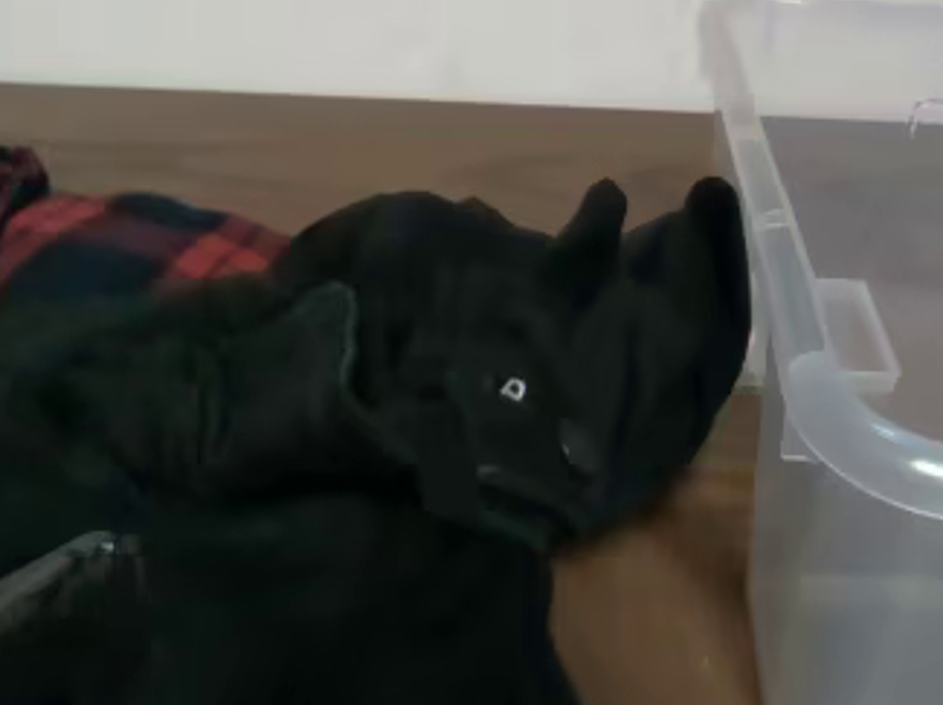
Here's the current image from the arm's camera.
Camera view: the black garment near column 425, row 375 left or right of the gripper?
left
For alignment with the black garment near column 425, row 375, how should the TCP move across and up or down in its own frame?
4.5 centimetres left, 9.0 centimetres down
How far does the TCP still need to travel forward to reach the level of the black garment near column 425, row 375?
17.0 centimetres
